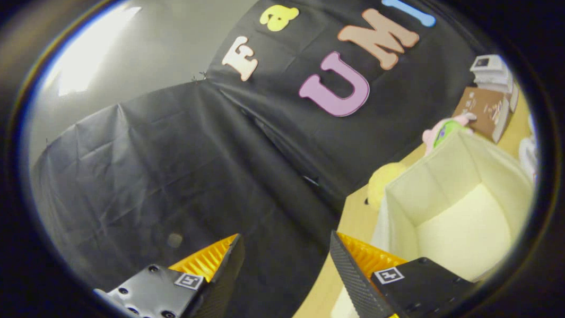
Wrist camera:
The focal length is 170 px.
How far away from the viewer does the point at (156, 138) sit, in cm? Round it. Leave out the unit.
74
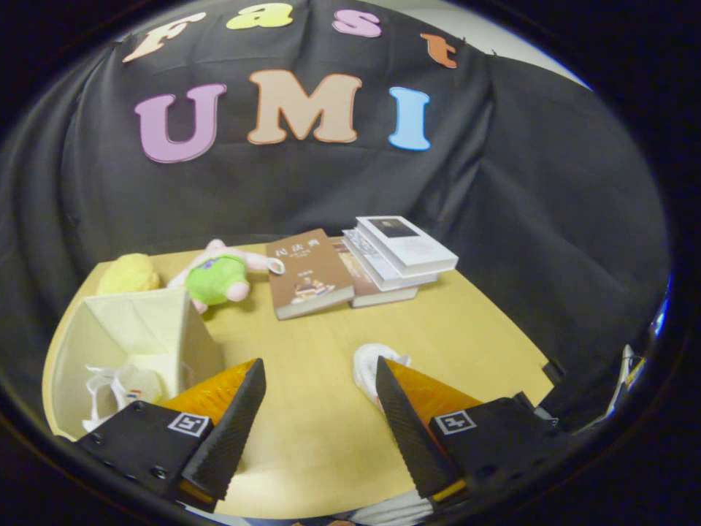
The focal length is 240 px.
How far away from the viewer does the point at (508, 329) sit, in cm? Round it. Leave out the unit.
49
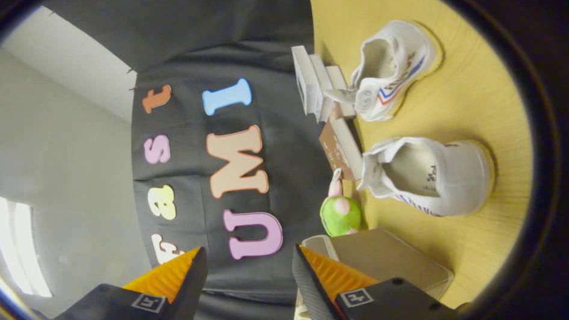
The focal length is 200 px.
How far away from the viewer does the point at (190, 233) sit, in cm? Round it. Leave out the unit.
99
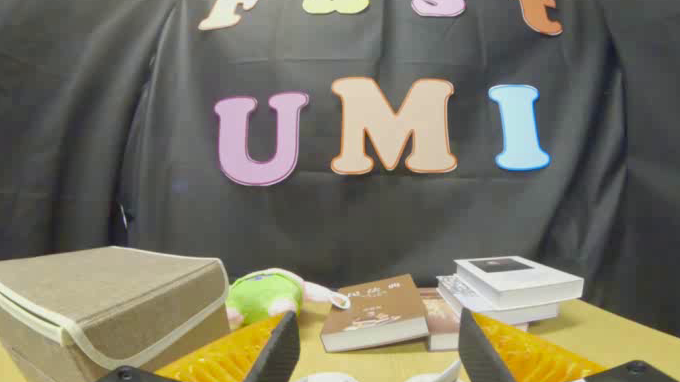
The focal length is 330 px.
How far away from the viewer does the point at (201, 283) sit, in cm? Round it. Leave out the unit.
33
